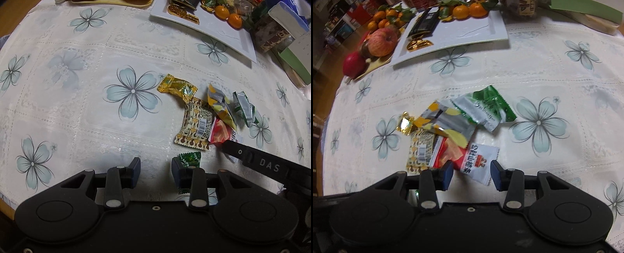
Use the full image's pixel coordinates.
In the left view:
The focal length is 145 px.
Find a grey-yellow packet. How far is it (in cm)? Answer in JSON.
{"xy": [220, 105], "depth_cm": 19.5}
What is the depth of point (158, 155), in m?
0.190
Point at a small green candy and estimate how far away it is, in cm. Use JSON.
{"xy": [190, 159], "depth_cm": 17.7}
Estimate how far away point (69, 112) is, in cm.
17.2
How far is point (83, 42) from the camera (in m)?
0.190
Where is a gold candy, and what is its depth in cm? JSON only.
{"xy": [177, 86], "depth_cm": 19.0}
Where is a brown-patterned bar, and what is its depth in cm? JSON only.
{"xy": [196, 124], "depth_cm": 18.8}
